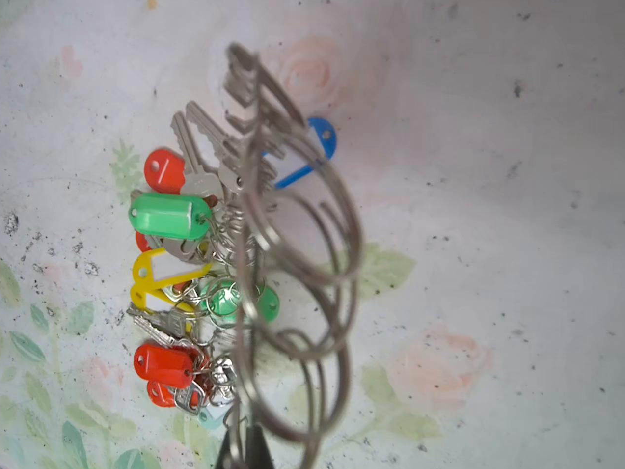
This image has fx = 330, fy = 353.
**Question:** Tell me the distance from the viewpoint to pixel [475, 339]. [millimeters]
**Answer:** Close to 181 mm.

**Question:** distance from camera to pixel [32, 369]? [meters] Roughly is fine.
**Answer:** Pixel [32, 369] sits about 0.22 m away.

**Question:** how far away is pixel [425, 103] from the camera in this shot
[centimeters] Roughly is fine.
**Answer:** Roughly 16 cm.

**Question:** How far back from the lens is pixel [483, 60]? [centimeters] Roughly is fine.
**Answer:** I'd estimate 16 cm.

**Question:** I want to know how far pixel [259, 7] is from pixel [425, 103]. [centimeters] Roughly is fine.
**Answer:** It comes to 9 cm.

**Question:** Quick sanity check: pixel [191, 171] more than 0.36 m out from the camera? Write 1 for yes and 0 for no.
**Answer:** 0

